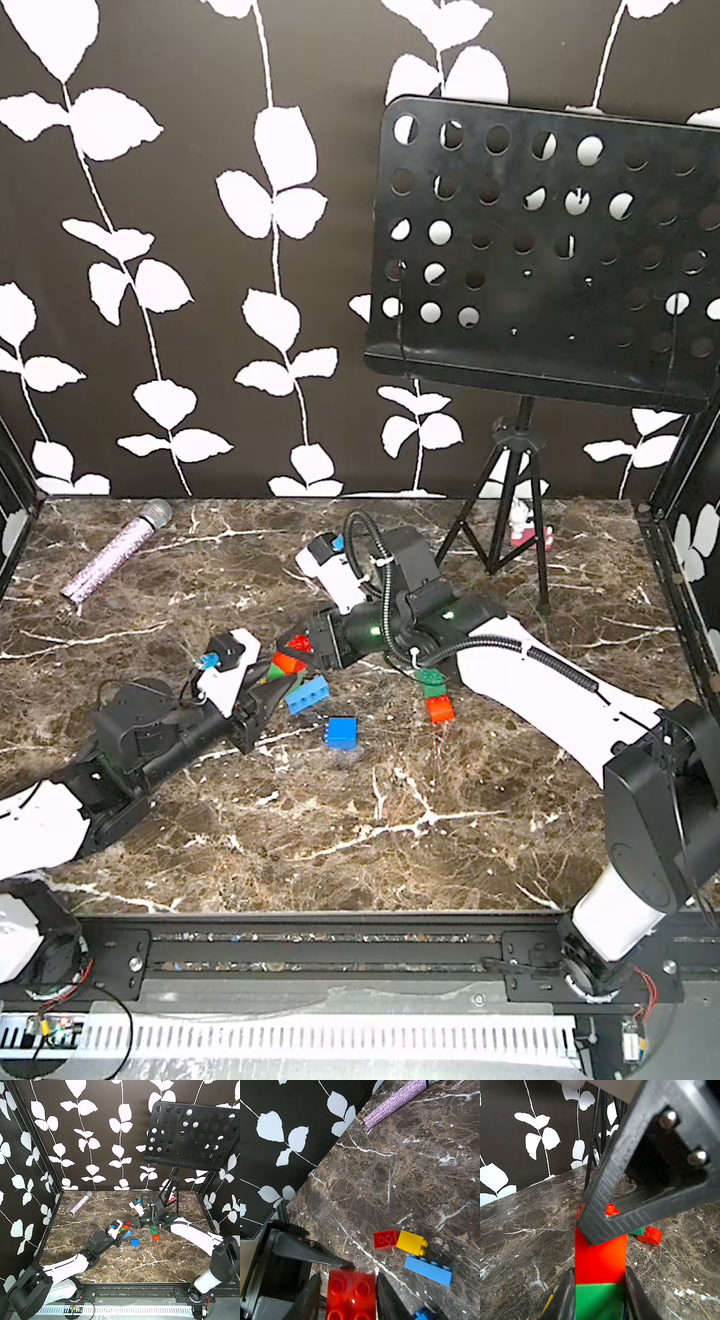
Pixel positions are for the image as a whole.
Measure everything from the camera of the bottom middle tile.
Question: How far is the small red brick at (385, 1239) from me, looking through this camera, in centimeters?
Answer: 27.9 centimeters.

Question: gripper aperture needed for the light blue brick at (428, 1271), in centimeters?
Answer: 2.4 centimeters.

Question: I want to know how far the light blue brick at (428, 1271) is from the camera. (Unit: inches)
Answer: 8.3 inches.

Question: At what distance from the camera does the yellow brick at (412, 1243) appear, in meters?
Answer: 0.238 meters.

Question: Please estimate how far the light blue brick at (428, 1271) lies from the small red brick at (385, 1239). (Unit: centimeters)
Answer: 8.8 centimeters.

